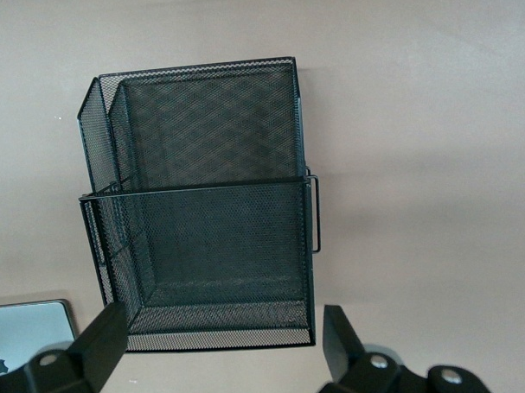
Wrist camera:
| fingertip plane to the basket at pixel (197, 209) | 13.8in |
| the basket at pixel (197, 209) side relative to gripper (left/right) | left |
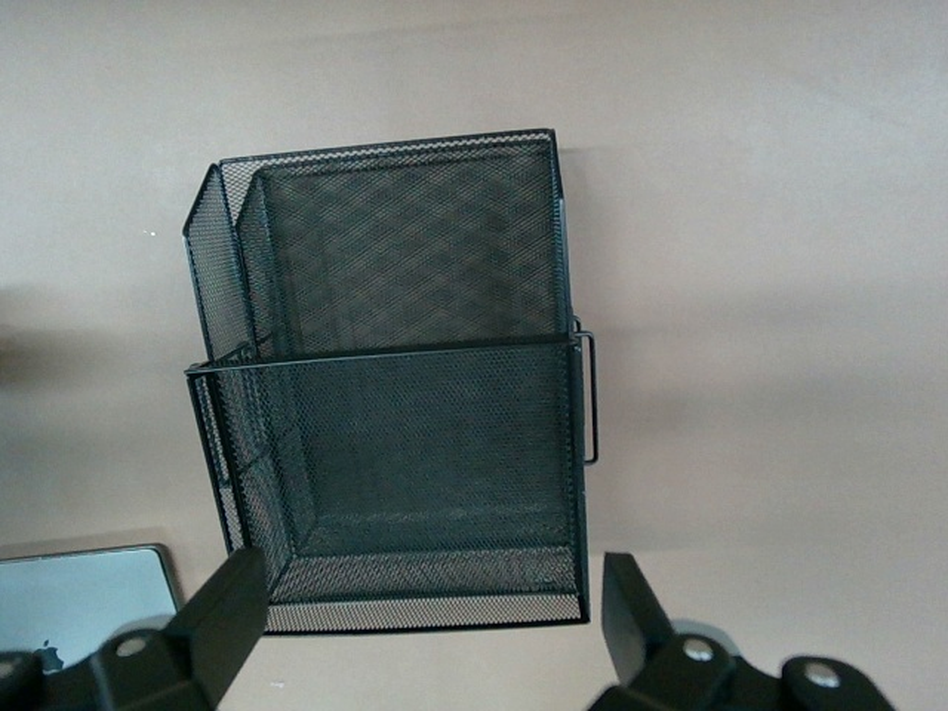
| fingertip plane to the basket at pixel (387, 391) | 13.8in |
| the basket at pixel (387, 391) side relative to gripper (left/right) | left |
